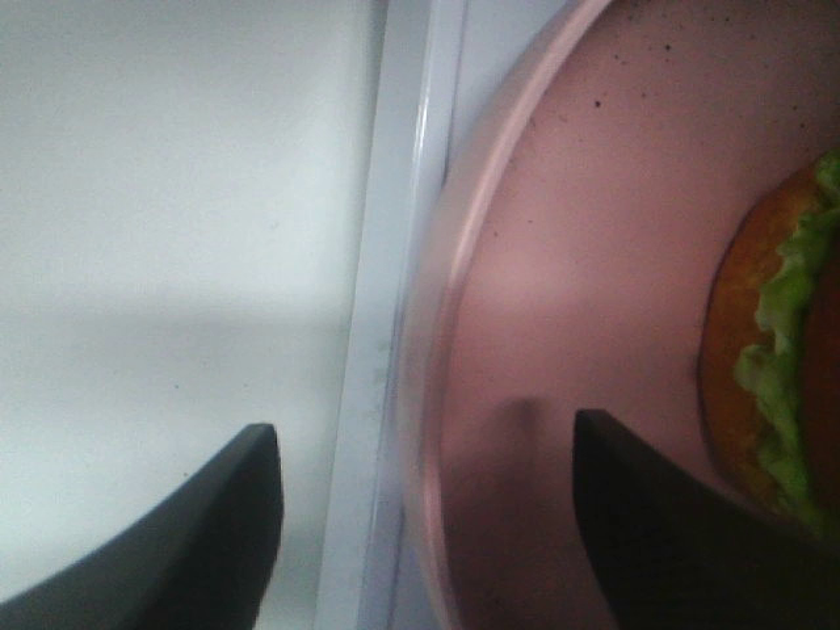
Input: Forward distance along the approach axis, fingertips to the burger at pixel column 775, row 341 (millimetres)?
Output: 33 mm
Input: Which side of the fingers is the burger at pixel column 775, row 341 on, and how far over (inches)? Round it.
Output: right by 3 in
